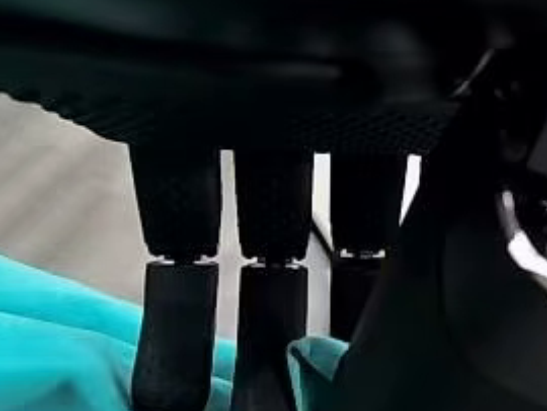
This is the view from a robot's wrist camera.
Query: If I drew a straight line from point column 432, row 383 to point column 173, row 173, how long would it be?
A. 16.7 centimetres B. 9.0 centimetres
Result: B.
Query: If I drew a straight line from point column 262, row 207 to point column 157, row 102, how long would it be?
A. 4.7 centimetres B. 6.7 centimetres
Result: B.
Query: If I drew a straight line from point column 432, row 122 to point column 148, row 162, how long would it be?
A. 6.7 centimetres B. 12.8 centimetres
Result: A.
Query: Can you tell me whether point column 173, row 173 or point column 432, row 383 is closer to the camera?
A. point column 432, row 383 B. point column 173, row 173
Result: A.
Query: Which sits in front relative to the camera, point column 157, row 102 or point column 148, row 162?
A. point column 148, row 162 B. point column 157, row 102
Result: B.
